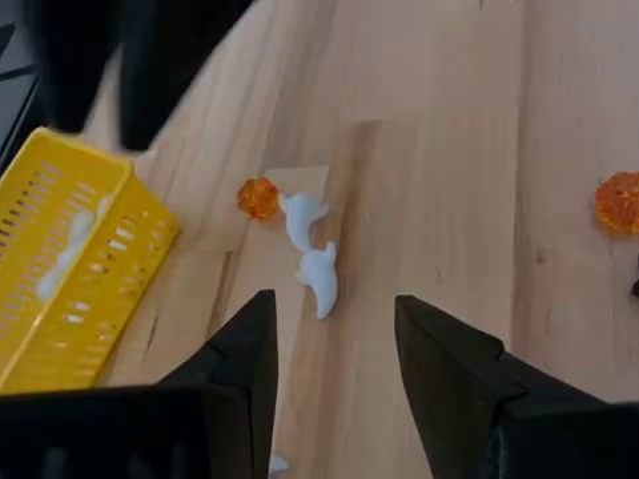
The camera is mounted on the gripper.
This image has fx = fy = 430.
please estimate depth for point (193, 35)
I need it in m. 0.130
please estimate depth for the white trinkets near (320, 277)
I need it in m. 0.196
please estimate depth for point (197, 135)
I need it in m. 0.289
